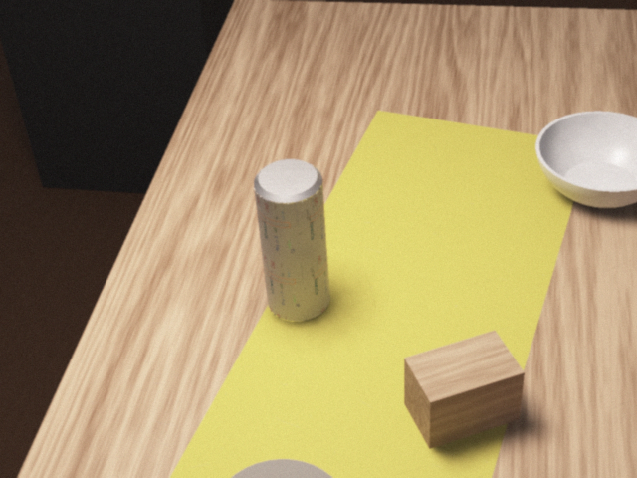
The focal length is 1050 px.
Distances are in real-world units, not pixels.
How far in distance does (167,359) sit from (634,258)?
1.333ft

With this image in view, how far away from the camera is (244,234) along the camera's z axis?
964 mm

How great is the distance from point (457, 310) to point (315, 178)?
0.174m

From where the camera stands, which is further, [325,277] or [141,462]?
[325,277]

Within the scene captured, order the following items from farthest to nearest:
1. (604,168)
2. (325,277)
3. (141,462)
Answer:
(604,168)
(325,277)
(141,462)

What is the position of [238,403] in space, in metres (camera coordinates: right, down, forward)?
(-0.062, 0.127, 0.811)

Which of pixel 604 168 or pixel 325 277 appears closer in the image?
pixel 325 277

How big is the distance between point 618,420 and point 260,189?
315 millimetres

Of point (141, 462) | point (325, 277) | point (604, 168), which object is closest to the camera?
point (141, 462)

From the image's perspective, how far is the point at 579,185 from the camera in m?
0.922

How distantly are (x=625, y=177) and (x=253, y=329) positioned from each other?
0.383 m

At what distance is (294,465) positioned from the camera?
2.491 feet

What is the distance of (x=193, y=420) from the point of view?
801 mm

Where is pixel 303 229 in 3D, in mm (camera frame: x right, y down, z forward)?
(-12, -7, 806)

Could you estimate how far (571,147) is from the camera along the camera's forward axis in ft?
3.309

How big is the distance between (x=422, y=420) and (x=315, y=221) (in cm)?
17.0

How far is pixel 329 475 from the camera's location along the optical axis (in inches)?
29.57

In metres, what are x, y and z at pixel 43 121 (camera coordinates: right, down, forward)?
(-0.592, -0.252, 2.256)

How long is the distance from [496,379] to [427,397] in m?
0.051

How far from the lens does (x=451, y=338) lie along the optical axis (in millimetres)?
852

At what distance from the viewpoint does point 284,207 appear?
79.0 cm

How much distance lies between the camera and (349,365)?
2.738 feet
